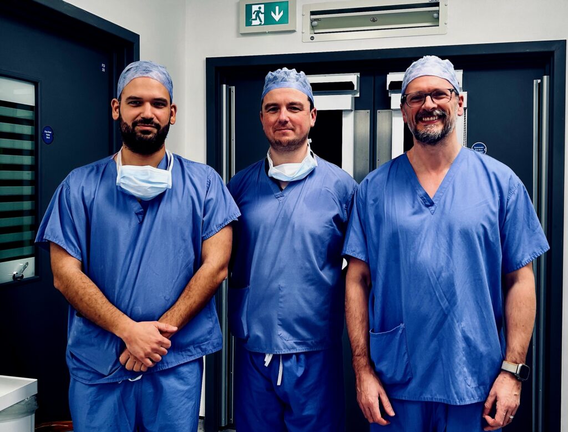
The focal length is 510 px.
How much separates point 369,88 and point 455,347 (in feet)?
4.60

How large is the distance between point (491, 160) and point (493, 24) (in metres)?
1.05

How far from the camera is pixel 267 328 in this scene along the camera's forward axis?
1.44 m

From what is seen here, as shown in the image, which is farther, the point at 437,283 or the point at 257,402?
the point at 257,402

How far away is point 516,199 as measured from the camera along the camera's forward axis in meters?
1.24

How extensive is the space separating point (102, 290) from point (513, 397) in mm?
1035

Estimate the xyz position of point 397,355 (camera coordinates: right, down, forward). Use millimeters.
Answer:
(279, 342, 1248)

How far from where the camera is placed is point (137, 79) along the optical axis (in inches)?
53.6

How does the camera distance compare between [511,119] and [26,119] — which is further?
[511,119]

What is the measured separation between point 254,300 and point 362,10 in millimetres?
1406

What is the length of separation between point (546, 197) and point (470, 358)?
1189mm

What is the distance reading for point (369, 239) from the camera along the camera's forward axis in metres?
1.32

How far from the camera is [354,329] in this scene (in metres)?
1.33

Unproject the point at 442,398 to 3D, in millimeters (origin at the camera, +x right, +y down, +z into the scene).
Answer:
(377, 434, 1203)

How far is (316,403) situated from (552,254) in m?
1.25

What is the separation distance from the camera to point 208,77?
7.70 ft

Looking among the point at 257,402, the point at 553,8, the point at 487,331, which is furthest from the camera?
the point at 553,8

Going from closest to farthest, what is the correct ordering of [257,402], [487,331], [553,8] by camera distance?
[487,331] → [257,402] → [553,8]

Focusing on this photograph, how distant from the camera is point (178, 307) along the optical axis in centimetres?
129

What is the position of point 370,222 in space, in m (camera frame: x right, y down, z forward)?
(0.23, 0.02, 1.32)

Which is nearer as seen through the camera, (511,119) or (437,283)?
(437,283)

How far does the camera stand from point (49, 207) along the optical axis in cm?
134

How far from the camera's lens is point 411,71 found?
1.31m
